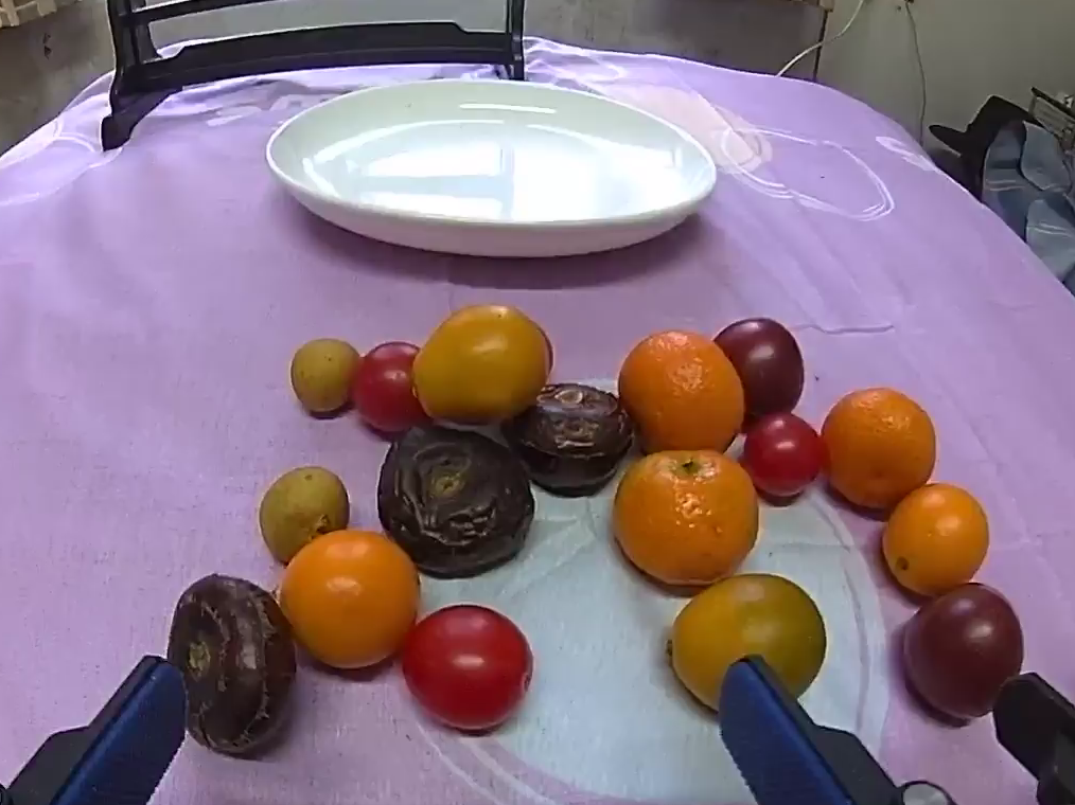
In this photo, the way the smooth orange at (686, 508) must go, left or right, to reach the red tomato at (462, 657) is left.
The depth of the white plate at (504, 170) relative to the red tomato at (462, 657), from the camera's perspective: farther.
If the robot picked up the white plate at (504, 170), it would carry it to the smooth orange at (686, 508) by moving it to the right in the frame.
Judged by distance to the camera, the smooth orange at (686, 508) versus the white plate at (504, 170) is closer.
Considering only the image's vertical axis, the way the red tomato at (462, 657) lies from the smooth orange at (686, 508) is down.
